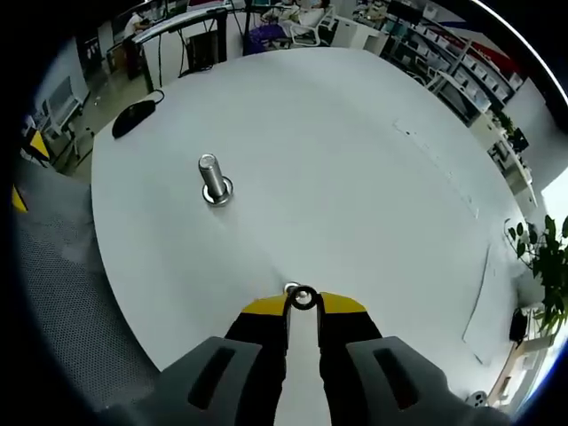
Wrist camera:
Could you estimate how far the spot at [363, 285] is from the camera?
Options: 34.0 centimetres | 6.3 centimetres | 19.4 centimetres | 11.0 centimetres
19.4 centimetres
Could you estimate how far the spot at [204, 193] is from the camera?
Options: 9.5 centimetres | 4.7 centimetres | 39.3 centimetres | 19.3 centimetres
19.3 centimetres
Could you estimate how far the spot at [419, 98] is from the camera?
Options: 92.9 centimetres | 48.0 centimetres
48.0 centimetres
